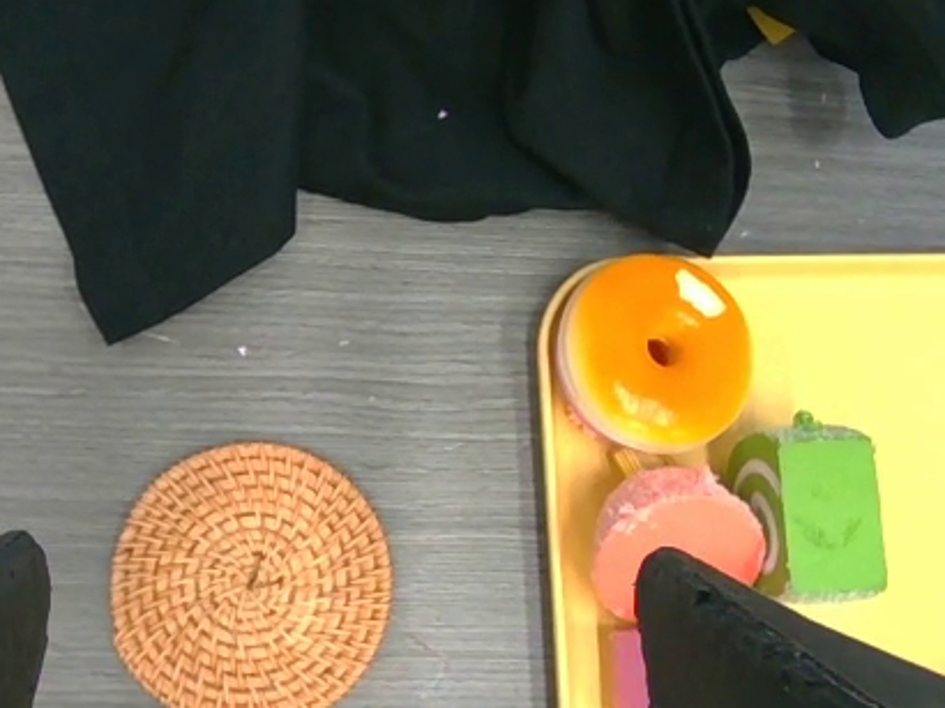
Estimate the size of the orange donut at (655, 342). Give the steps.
Actual size ~ 6.8 cm
Opposite edges: (654, 254), (654, 453)
Apparent size = 453 - 254 = 199 px
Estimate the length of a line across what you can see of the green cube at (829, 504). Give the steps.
Actual size ~ 3.9 cm
Opposite edges: (756, 513), (880, 499)
Apparent size = sqrt((880 - 756)**2 + (513 - 499)**2) = 125 px
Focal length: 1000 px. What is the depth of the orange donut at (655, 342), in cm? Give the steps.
Depth = focal length * actual size / apparent size = 1000 * 6.8 / 199 = 34.2 cm
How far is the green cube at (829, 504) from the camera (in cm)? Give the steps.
Depth = focal length * actual size / apparent size = 1000 * 3.9 / 125 = 31.2 cm
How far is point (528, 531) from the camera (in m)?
0.360
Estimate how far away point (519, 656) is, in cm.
35.5
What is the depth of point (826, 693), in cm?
8.8
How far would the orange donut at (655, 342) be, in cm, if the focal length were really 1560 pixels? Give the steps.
Depth = focal length * actual size / apparent size = 1560 * 6.8 / 199 = 53.3 cm
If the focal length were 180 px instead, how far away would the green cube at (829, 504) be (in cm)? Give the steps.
Depth = focal length * actual size / apparent size = 180 * 3.9 / 125 = 5.6 cm
